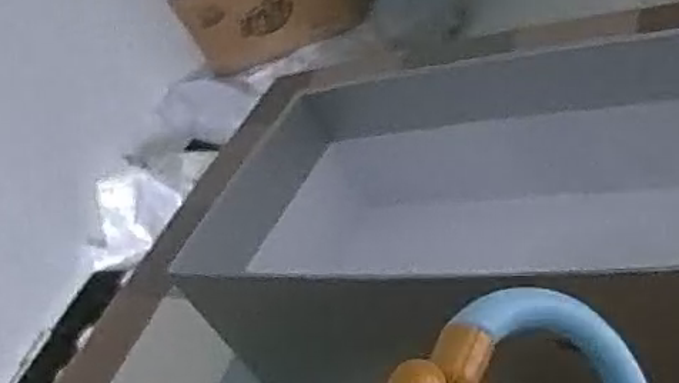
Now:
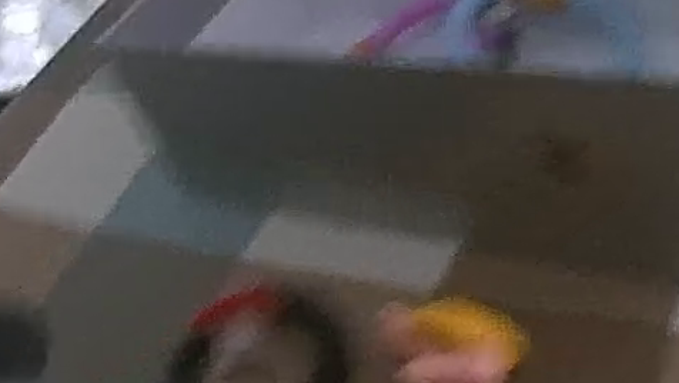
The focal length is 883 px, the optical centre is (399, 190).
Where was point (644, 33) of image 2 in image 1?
[652, 192]
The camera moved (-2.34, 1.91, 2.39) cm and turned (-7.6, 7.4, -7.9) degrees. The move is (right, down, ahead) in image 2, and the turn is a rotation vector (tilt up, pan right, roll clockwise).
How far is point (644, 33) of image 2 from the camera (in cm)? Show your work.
Same point in image 1: (652, 192)
Lens distortion: too large to triangulate
Estimated depth ≈ 27.2 cm
